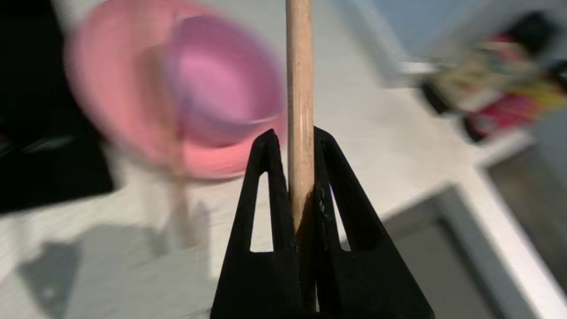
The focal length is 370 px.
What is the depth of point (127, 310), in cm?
23.8
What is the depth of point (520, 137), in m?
0.832
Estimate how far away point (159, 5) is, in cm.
34.9
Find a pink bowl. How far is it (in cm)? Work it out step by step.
Location: (224, 75)
Opposite edges: (203, 15), (246, 136)
Size in the image = √((246 − 203)² + (136 − 15)²) = 128 px
Physical size ≈ 12.0 cm
Distance = focal length × physical size ÷ size in the image = 370 × 12.0 ÷ 128 = 34.7 cm
